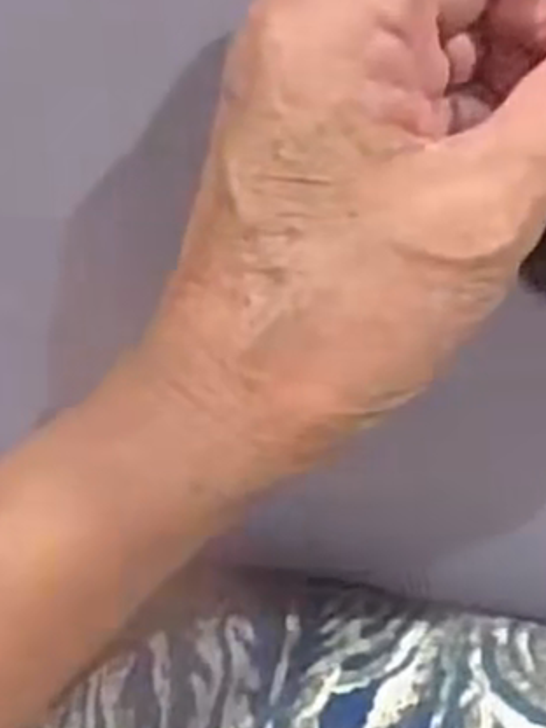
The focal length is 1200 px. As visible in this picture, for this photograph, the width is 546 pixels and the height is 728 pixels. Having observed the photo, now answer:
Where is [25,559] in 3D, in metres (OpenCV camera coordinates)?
(-0.046, 0.036, 0.222)

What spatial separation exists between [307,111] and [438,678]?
0.135 meters

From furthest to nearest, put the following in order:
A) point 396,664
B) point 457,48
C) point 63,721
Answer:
point 63,721
point 396,664
point 457,48

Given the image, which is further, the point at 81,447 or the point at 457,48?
the point at 457,48

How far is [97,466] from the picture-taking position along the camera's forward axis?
224mm

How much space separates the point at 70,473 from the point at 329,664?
9.2 cm

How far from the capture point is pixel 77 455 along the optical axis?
0.226 m

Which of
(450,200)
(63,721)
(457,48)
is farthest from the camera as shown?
(63,721)

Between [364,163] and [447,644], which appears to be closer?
[364,163]

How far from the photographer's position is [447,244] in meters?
0.209

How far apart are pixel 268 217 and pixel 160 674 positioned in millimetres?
147

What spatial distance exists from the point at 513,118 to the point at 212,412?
3.01 inches

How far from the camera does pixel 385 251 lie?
209mm

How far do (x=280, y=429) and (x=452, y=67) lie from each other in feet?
0.294

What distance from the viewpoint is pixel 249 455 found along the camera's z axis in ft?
0.711

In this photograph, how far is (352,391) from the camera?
8.43 inches

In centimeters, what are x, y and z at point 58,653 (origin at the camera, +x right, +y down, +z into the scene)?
(-4.1, 5.6, 23.0)

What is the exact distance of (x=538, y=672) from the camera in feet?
0.884

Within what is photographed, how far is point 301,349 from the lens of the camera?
8.22 inches

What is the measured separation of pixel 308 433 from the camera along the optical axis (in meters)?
0.216

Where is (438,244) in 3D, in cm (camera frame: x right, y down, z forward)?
(2.9, -2.1, 20.9)

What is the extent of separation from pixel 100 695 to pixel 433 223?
0.169m
